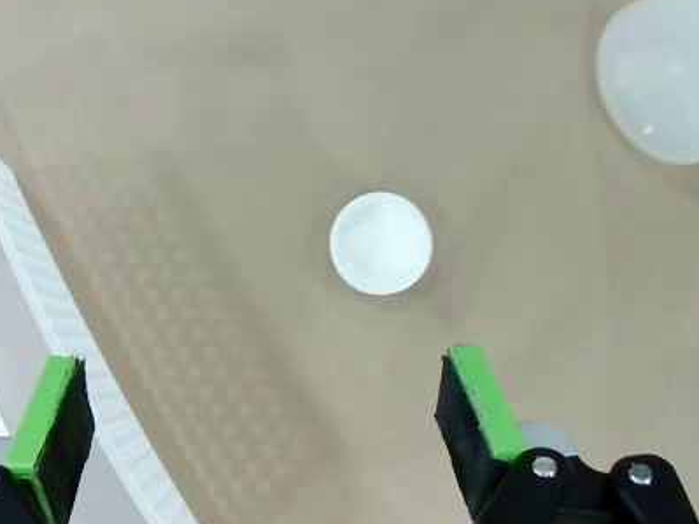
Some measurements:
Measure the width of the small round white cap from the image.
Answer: 0.054 m
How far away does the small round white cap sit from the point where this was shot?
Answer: 0.324 m
